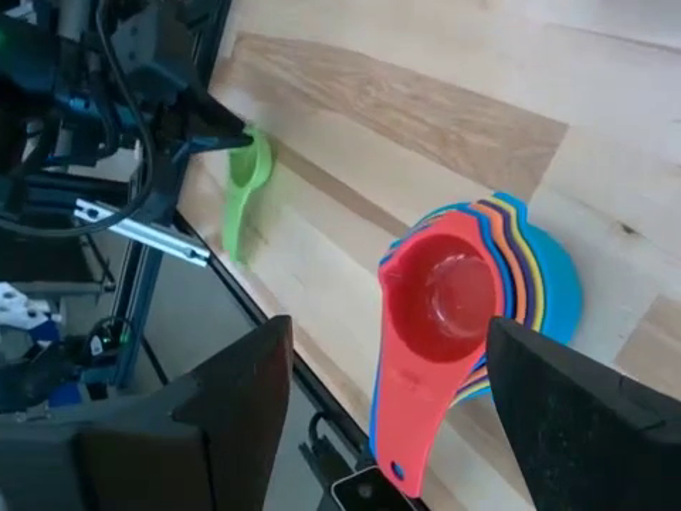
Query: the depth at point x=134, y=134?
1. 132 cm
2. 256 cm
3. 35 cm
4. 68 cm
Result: 3
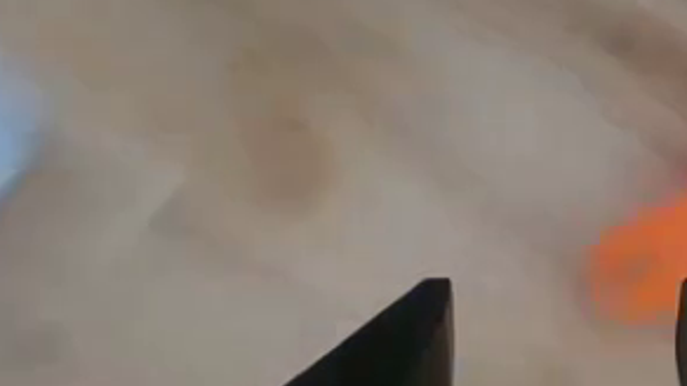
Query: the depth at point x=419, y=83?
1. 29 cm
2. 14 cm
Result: 1
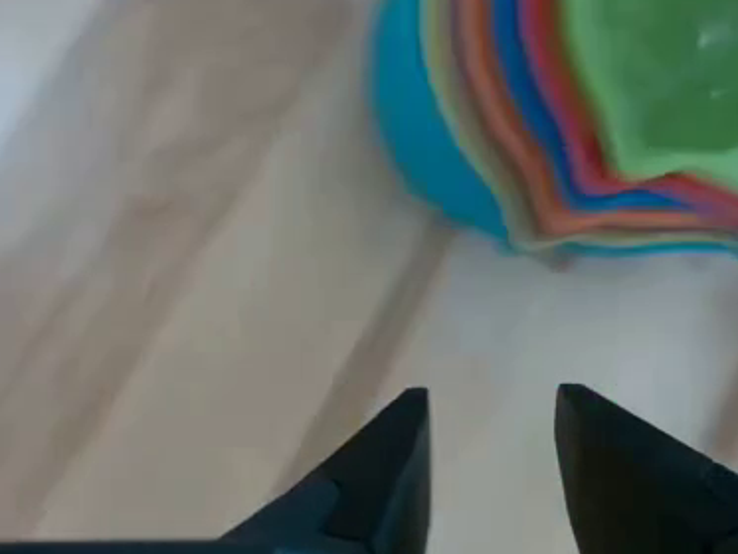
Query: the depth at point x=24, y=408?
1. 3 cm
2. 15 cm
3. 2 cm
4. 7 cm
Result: 2
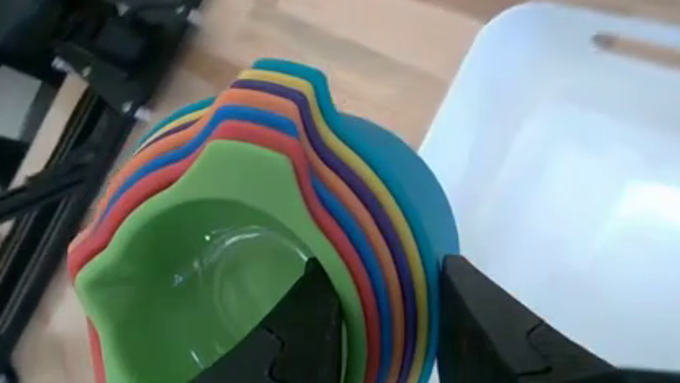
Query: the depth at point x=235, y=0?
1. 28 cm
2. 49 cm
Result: 2
